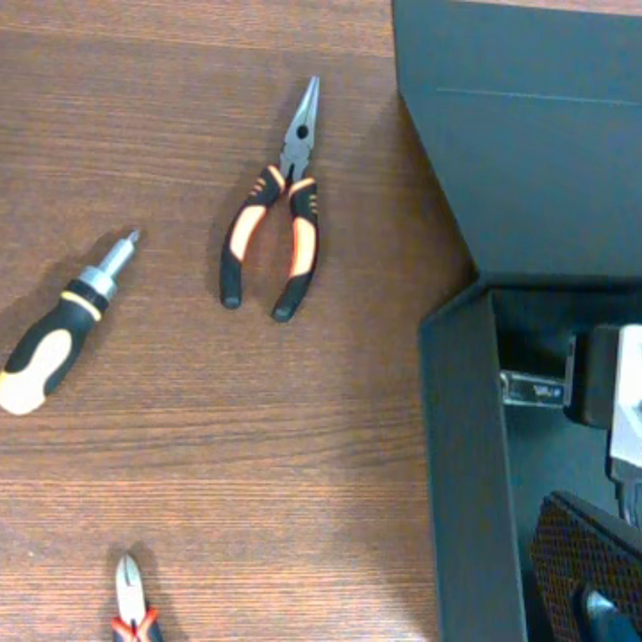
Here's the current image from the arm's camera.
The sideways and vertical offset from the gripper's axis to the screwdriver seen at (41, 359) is 112 millimetres to the left and 72 millimetres down.
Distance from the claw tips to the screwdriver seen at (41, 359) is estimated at 225 millimetres.
